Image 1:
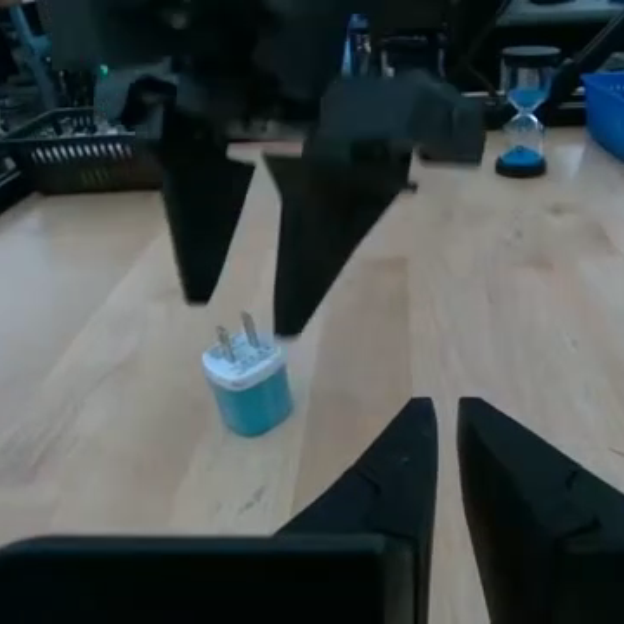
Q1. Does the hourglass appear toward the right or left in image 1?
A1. right

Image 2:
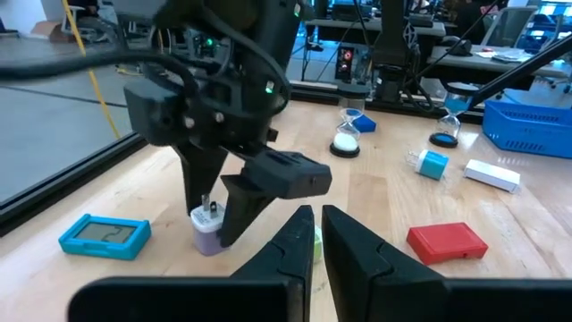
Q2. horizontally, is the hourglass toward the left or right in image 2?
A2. right

